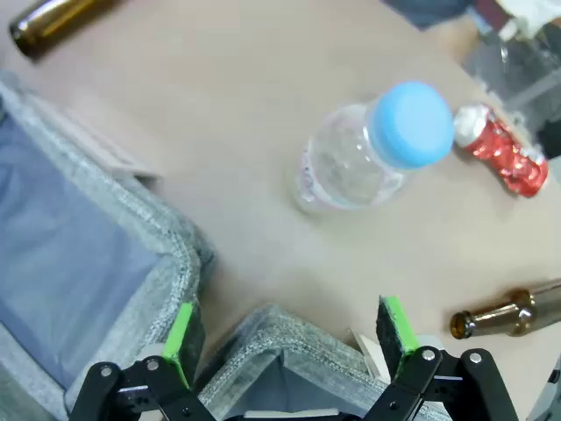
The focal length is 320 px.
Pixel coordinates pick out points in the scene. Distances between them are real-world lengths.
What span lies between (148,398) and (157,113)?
23.8cm

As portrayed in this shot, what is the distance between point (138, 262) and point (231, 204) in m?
0.089

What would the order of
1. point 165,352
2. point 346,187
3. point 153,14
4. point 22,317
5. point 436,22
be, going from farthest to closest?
point 436,22, point 153,14, point 22,317, point 346,187, point 165,352

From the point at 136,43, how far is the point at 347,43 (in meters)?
0.217

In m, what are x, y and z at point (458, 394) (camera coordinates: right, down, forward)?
(0.059, 0.058, 0.082)

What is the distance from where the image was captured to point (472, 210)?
29.0 cm

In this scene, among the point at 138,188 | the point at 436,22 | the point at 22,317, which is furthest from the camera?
the point at 436,22

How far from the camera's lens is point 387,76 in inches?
11.66

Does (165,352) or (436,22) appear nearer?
(165,352)

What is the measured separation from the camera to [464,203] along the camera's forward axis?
0.947 feet

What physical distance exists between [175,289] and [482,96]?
390mm

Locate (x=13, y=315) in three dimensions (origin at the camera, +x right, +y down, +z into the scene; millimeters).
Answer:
(-246, 90, 207)

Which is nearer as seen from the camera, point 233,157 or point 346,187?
point 346,187

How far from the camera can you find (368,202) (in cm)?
16.1

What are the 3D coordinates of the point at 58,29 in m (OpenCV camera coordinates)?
(-0.254, -0.213, 0.251)

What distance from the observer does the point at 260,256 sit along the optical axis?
0.831ft

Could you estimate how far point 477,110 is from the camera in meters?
0.258

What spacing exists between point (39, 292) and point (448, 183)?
15.70 inches

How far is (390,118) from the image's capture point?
0.327 ft

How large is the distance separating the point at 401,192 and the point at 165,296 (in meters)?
0.220

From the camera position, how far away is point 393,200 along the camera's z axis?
276mm

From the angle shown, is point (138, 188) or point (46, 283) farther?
point (46, 283)

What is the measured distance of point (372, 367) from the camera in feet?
0.640
